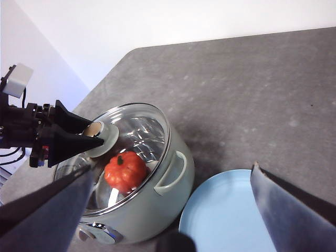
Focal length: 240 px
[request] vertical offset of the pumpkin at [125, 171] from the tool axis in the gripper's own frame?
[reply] The gripper's vertical error to the pumpkin at [125, 171], expressed in its own frame, is 16.1 centimeters down.
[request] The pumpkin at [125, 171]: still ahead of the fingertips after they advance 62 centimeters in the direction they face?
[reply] No
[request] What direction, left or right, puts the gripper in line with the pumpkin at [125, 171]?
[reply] Relative to my fingers, the pumpkin at [125, 171] is on my left.
